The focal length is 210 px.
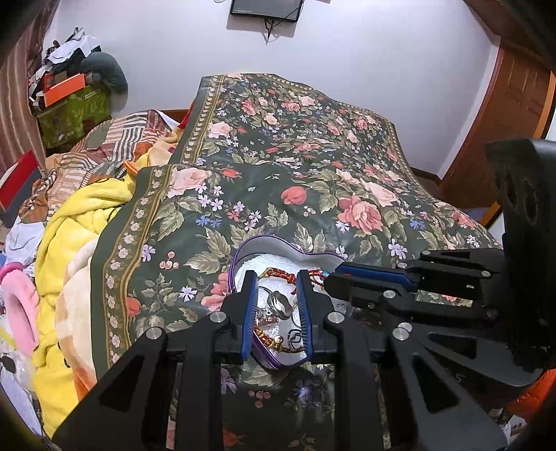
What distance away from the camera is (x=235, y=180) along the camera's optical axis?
0.254 meters

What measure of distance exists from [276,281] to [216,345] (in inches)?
3.67

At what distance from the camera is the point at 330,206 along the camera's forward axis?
22.9cm

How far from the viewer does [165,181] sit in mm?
243

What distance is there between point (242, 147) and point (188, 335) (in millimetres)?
430

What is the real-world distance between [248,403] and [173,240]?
15.3 centimetres

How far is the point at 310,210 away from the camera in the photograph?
0.733 feet

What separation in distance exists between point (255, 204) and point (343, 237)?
100 millimetres

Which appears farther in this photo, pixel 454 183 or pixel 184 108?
pixel 454 183

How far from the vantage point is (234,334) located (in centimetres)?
7.2

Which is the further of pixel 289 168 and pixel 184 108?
pixel 184 108

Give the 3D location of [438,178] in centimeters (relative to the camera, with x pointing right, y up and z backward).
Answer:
(179.3, 50.7, -187.5)

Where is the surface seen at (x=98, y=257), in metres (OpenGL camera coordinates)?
(-0.182, -0.034, -0.156)

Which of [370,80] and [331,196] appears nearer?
[331,196]

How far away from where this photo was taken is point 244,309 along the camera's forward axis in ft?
0.278

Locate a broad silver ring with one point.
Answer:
(280,304)

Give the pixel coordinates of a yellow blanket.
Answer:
[70,243]

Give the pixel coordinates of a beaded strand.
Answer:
(269, 338)

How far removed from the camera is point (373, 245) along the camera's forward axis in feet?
0.674

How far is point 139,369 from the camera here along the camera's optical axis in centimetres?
4.8
